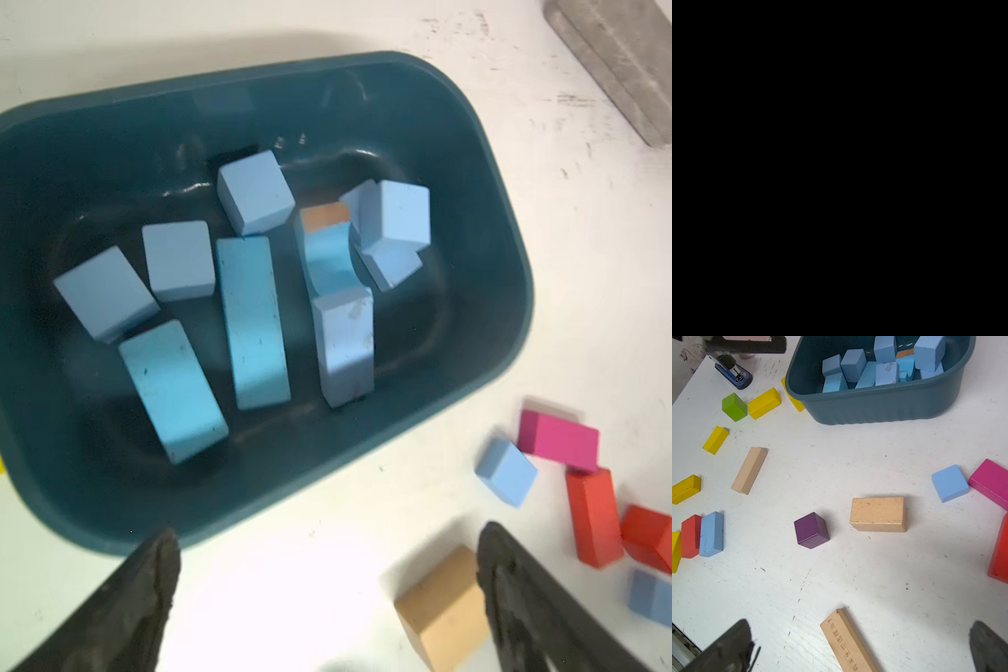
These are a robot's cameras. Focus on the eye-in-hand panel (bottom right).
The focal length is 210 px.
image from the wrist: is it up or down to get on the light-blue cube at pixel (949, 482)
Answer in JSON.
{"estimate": "up"}
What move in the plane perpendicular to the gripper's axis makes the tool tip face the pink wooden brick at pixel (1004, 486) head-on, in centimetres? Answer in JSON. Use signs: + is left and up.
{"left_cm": -14.4, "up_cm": 1.7}
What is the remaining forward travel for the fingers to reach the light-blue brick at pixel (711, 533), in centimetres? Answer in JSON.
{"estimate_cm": 20.4}
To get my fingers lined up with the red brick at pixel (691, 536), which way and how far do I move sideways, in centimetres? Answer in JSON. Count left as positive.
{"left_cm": 26.8}
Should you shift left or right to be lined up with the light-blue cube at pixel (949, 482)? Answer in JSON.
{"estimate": "right"}
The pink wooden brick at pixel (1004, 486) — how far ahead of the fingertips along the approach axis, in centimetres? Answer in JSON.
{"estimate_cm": 13.9}
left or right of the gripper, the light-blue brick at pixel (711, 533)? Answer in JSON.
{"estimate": "left"}
